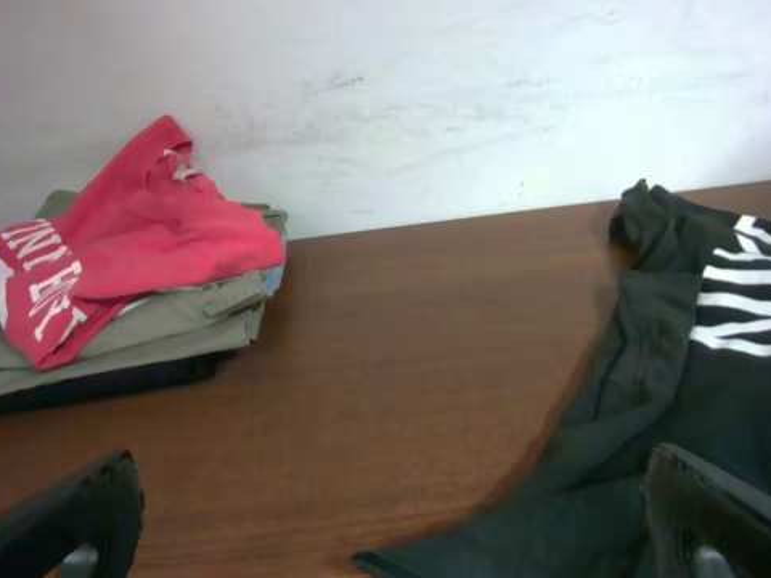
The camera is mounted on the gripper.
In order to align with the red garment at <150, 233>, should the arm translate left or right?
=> left
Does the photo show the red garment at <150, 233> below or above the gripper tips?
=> above
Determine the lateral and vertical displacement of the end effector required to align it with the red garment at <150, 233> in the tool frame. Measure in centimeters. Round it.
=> left by 21, then down by 8
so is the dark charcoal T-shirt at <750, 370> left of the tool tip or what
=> no
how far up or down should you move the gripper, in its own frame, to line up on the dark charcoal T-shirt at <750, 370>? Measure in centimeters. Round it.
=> down by 12
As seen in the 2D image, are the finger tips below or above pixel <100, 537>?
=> above
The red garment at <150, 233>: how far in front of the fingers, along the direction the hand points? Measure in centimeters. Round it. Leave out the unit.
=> 35
